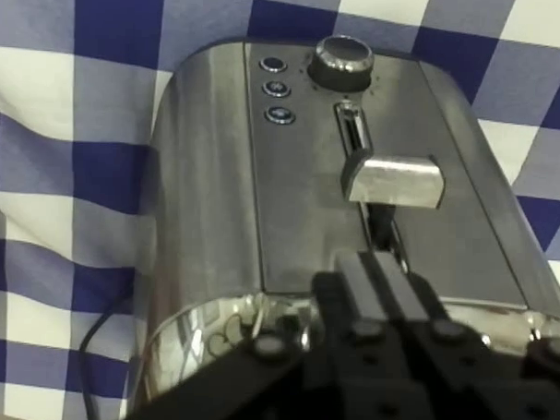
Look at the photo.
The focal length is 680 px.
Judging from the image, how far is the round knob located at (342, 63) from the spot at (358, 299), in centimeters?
My estimate is 15.6 cm.

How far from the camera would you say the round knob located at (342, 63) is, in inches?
Estimated at 11.0 in.

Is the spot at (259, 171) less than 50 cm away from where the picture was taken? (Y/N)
Y

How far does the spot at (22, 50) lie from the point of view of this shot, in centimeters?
The depth is 31.6 cm.

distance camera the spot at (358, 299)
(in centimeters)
14.6 cm, roughly.

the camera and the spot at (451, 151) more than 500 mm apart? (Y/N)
N

